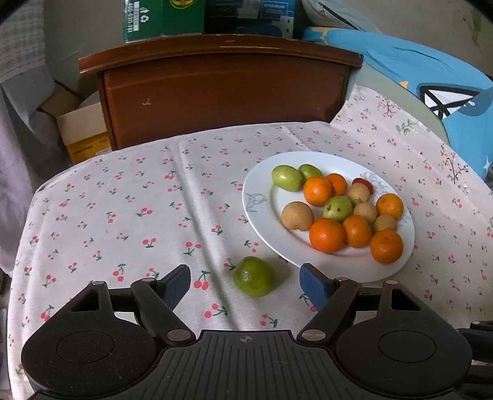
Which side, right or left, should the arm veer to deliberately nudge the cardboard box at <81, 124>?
left

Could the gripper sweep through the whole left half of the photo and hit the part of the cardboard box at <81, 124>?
yes

